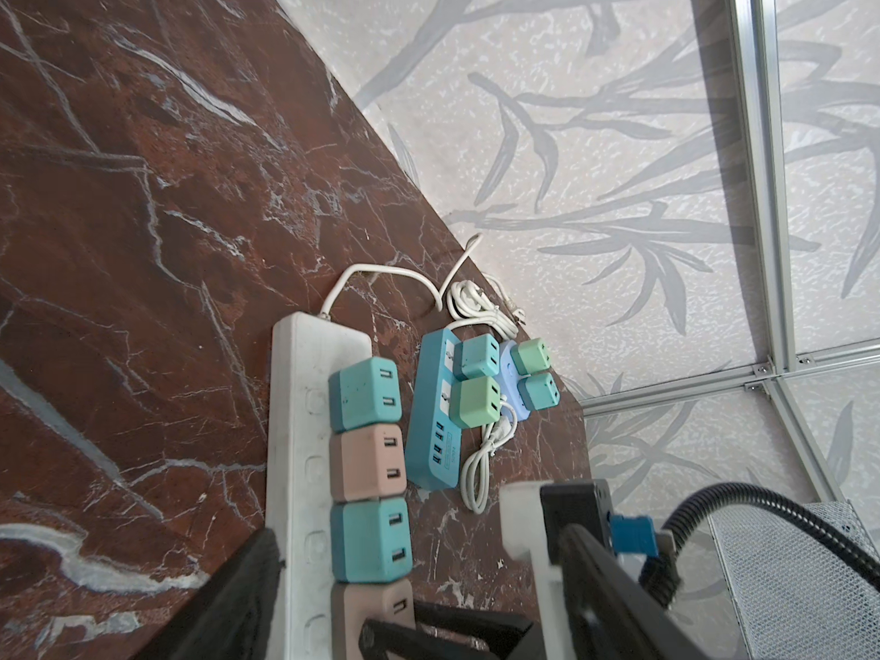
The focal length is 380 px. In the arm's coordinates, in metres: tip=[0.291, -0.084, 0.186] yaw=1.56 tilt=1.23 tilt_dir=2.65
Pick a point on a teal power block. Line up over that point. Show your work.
Teal power block: pixel (371, 530)
Spot straight below the gripper: (123, 563)
Gap right in the picture ≈ 0.098 m
Gap up in the picture ≈ 0.015 m
Picture right, in the arm's axes = (cos(yaw), sin(yaw)) = (cos(1.56), sin(1.56)) = (0.011, 1.000)
Picture up, in the arm's axes = (-sin(yaw), cos(yaw)) = (-1.000, 0.011)
Move = gap right × picture right + gap up × picture up = 0.098 × (0.011, 1.000) + 0.015 × (-1.000, 0.011) = (-0.014, 0.098) m
Target = tip + move = (0.291, -0.084) + (-0.014, 0.098) = (0.277, 0.014) m
Length of the move = √((-0.014)² + 0.098²) = 0.099 m
Already lined up (within 0.02 m)? 0.099 ≥ 0.02, so no
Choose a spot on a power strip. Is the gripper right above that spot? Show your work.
Power strip: pixel (317, 345)
Spot straight below the gripper: (123, 563)
Gap right in the picture ≈ 0.070 m
Gap up in the picture ≈ 0.130 m
Picture right, in the arm's axes = (cos(yaw), sin(yaw)) = (cos(1.56), sin(1.56)) = (0.011, 1.000)
Picture up, in the arm's axes = (-sin(yaw), cos(yaw)) = (-1.000, 0.011)
Move = gap right × picture right + gap up × picture up = 0.070 × (0.011, 1.000) + 0.130 × (-1.000, 0.011) = (-0.129, 0.071) m
Target = tip + move = (0.291, -0.084) + (-0.129, 0.071) = (0.162, -0.013) m
Length of the move = √((-0.129)² + 0.071²) = 0.147 m
Lined up (within 0.02 m)? 0.147 ≥ 0.02, so no
